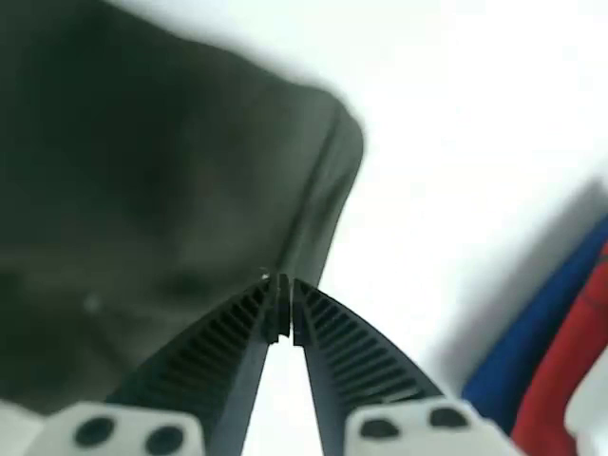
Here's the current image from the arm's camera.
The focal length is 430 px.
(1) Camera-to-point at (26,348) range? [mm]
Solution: 173
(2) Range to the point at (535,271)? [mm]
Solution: 201
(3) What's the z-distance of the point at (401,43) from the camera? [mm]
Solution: 190
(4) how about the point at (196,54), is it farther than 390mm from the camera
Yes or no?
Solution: No
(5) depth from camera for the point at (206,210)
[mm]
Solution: 180
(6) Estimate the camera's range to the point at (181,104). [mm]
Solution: 180
